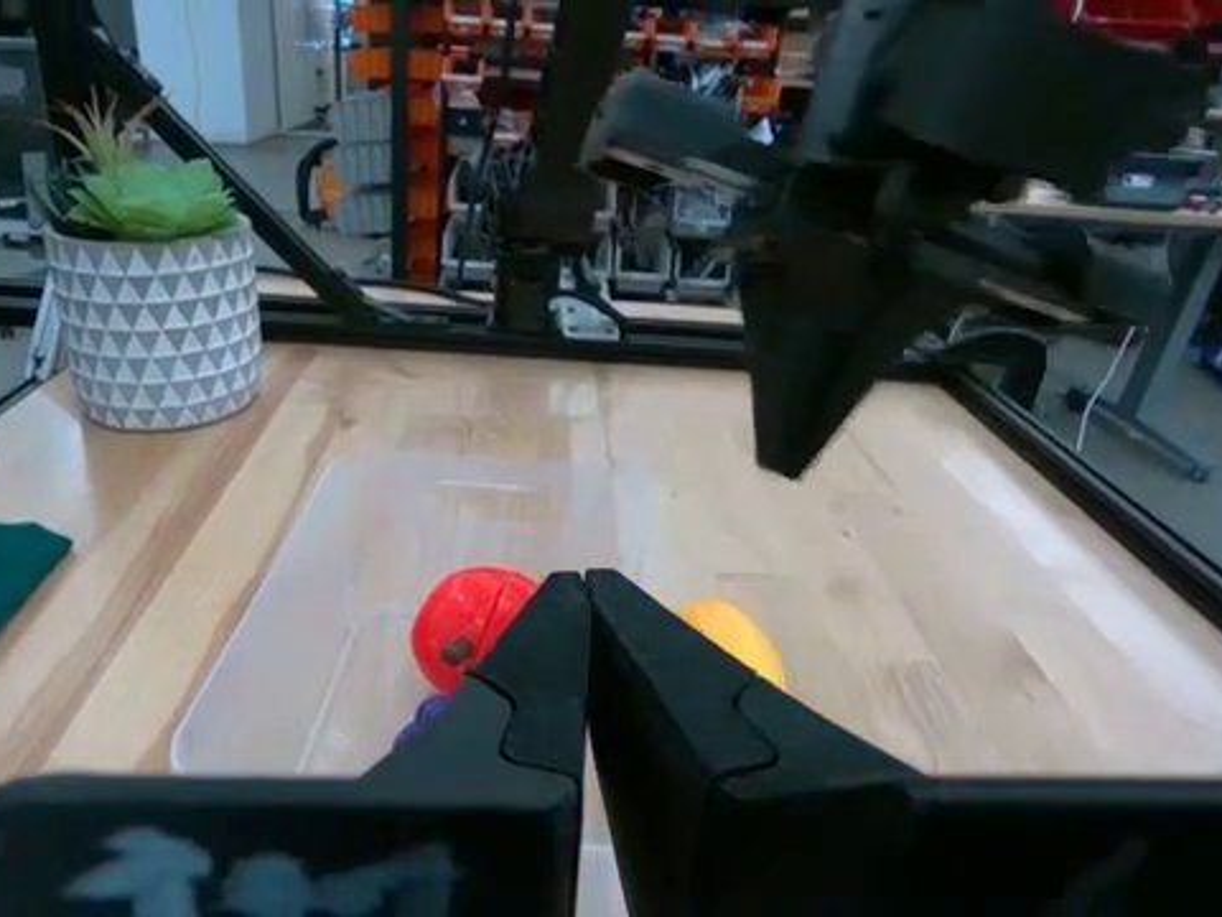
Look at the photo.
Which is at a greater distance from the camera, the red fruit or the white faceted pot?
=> The white faceted pot, by depth.
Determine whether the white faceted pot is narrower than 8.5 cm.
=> no
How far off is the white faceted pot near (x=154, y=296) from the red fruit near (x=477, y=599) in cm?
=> That's roughly 32.3 cm.
